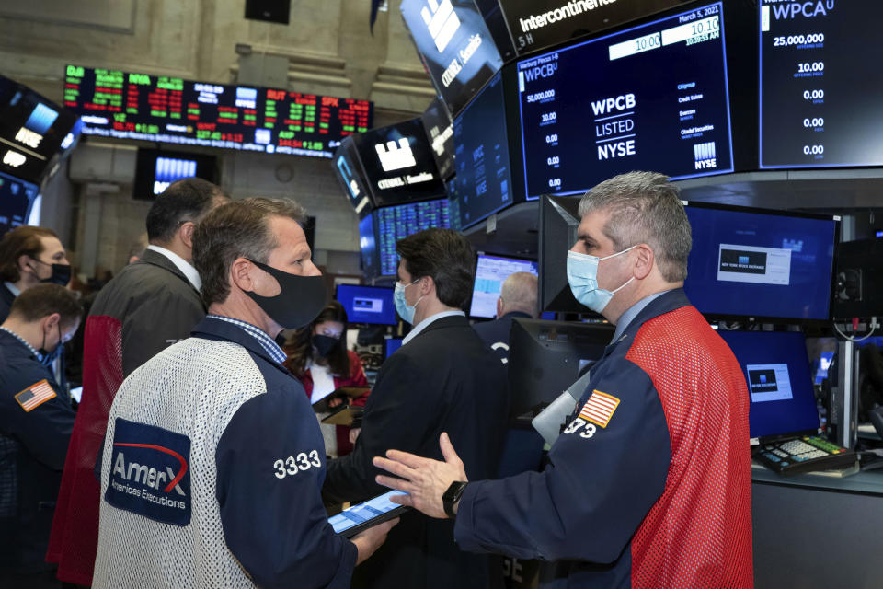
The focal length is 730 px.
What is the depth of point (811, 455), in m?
2.625
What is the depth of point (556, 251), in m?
2.449
